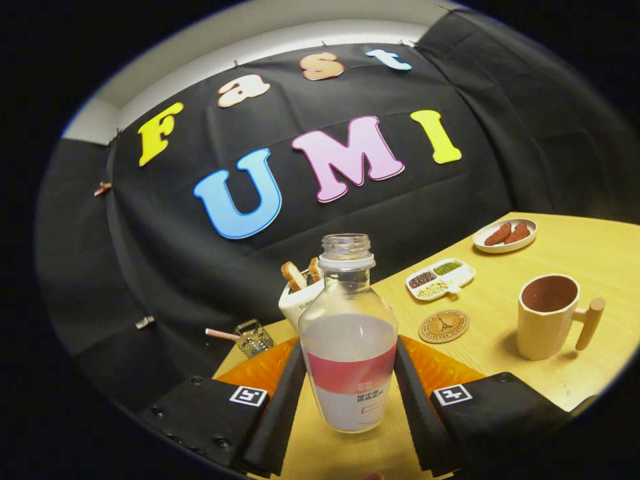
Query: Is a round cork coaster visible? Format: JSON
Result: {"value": true}
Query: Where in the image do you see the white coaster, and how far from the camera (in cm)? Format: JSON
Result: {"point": null, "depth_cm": null}
